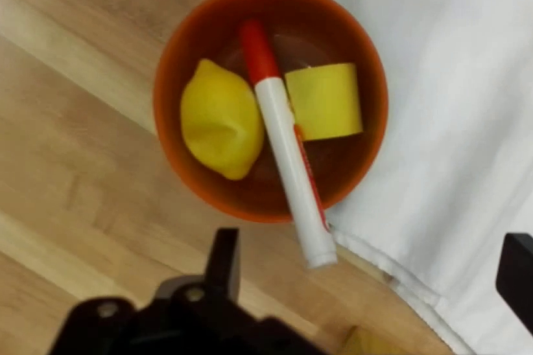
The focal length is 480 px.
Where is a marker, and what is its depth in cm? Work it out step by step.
Pixel: (286, 144)
Endpoints: (247, 21), (324, 265)
Size in pixels = √((324 − 247)² + (265 − 21)²) = 256 px
Actual size ≈ 13.7 cm
Distance = focal length × actual size / size in pixels = 480 × 13.7 / 256 = 25.7 cm
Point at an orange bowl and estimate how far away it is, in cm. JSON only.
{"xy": [374, 94], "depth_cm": 24.5}
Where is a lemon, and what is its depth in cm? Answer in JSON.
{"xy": [224, 120], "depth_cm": 24.5}
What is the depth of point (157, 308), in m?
0.12
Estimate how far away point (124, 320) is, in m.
0.10
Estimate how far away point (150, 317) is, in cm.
11.2
